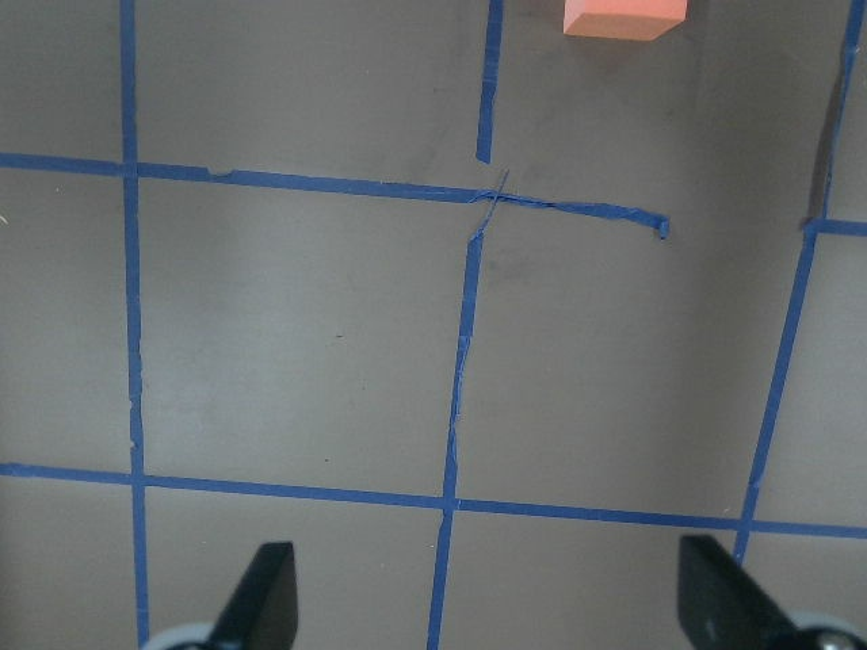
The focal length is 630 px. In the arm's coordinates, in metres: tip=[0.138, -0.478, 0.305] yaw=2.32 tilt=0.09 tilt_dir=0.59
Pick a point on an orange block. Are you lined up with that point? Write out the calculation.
Orange block: pixel (606, 19)
Going straight down, the gripper lands at: (459, 330)
Offset right in the image ≈ 0.090 m
Offset up in the image ≈ 0.198 m
Image right, in the arm's axes = (cos(yaw), sin(yaw)) = (cos(2.32), sin(2.32)) = (-0.681, 0.732)
Image up, in the arm's axes = (-sin(yaw), cos(yaw)) = (-0.732, -0.681)
Move = offset right · image right + offset up · image up = 0.090 · (-0.681, 0.732) + 0.198 · (-0.732, -0.681) = (-0.206, -0.069) m
Goal = tip + move = (0.138, -0.478) + (-0.206, -0.069) = (-0.068, -0.547) m
Distance to move = √((-0.206)² + (-0.069)²) = 0.217 m
Lined up (within 0.02 m)? 0.217 ≥ 0.02, so no
